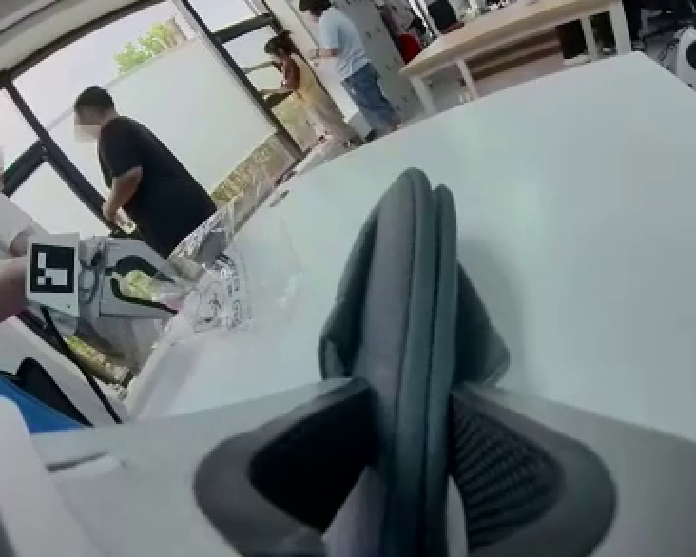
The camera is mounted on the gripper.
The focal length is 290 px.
Relative to the camera, the point at (282, 6) sits at a depth of 2.4 m.
The distance from the camera to the point at (236, 59) comes out to 2.4 m.
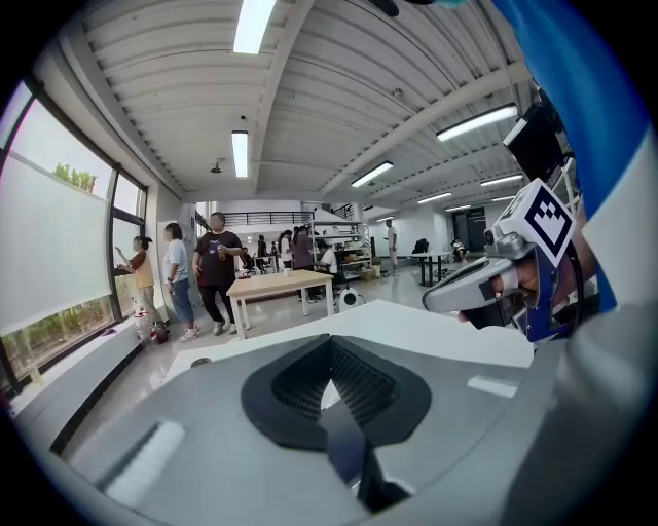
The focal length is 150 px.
Relative to the camera, the point at (214, 279) sits at a depth of 1.7 m.
The distance from the camera to the point at (410, 242) comes out to 5.6 m.
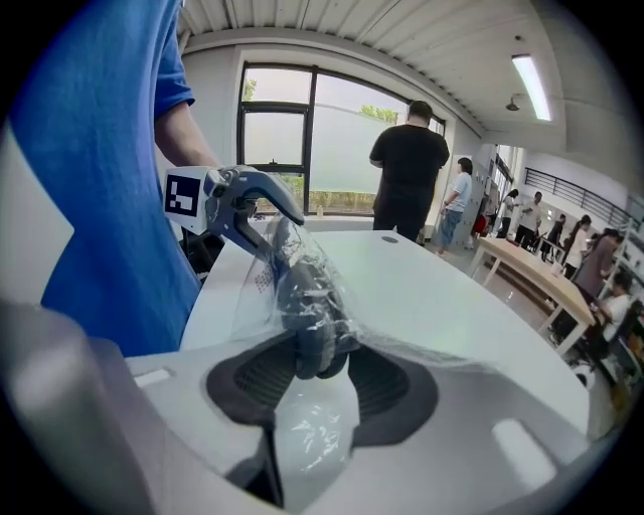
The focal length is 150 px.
Relative to the camera, the point at (327, 193) sits at a depth of 2.3 m.
The distance from the camera to the point at (319, 122) comes out to 1.7 m.
